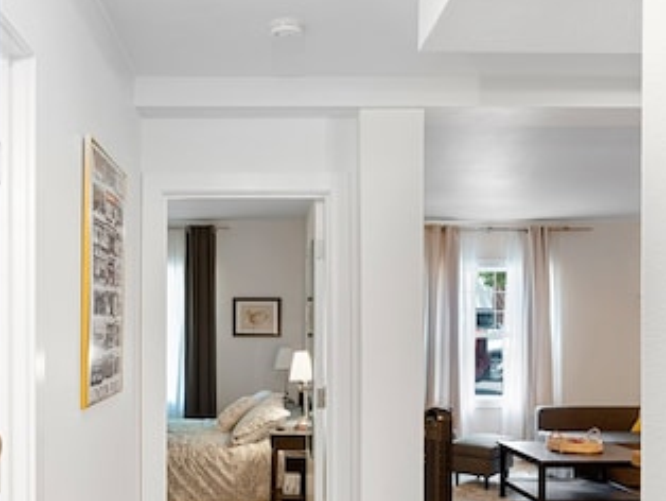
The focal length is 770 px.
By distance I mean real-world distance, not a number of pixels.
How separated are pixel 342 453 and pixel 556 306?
4.97m

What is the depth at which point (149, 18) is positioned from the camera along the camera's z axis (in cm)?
287

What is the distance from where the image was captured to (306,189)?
3.75 m

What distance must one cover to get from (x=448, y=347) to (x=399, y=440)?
4.47 m

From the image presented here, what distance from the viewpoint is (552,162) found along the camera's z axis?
517 centimetres

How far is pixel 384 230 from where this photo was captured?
353 cm

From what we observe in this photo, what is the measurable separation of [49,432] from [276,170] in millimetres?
2018

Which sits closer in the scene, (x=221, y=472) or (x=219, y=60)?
(x=219, y=60)

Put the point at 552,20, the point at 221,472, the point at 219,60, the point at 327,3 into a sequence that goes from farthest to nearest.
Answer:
the point at 221,472
the point at 219,60
the point at 327,3
the point at 552,20

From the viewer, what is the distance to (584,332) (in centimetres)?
801

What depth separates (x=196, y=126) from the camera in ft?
12.3

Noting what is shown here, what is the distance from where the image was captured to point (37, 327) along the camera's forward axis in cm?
190

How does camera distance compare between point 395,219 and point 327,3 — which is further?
point 395,219

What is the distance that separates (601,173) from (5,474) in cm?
476

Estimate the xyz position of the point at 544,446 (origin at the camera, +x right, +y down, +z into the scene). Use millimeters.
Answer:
(1644, 1547, 6059)

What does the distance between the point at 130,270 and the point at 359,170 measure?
114 cm

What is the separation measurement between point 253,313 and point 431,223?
201 cm

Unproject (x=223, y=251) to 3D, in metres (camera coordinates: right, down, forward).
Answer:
(-1.10, 0.02, 7.67)

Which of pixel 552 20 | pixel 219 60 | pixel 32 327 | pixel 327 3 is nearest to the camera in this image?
pixel 32 327

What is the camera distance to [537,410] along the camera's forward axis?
7.29 m

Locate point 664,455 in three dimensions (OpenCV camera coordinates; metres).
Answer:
(0.40, 0.25, 0.95)

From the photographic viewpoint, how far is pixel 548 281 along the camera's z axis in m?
7.98

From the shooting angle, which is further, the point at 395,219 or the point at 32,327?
the point at 395,219
